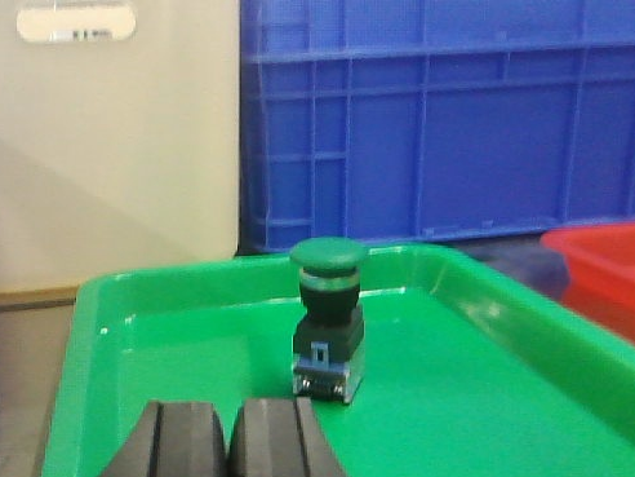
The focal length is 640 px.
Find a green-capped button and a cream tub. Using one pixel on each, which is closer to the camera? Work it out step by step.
Green-capped button: pixel (328, 317), depth ≈ 30.0 cm
Cream tub: pixel (75, 129), depth ≈ 44.7 cm
Compare the depths: 30.0 < 44.7
Closer to the camera: green-capped button
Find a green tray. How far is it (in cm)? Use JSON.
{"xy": [500, 453], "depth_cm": 26.7}
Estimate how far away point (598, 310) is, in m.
0.40
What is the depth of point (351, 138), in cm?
51.6
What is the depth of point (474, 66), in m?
0.51
